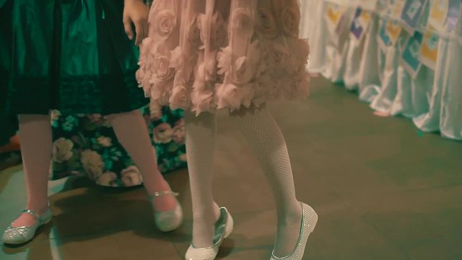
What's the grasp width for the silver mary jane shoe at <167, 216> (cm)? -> Maybe 7.4 cm.
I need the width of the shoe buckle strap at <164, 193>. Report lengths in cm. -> 1.1 cm, roughly.
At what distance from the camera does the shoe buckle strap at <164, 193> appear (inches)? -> Looks like 91.0 in.
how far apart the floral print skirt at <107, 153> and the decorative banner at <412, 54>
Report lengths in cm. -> I'd say 112.0 cm.
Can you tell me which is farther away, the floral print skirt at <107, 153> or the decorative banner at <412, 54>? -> The decorative banner is further away.
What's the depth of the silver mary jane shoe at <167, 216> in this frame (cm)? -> About 226.8 cm.
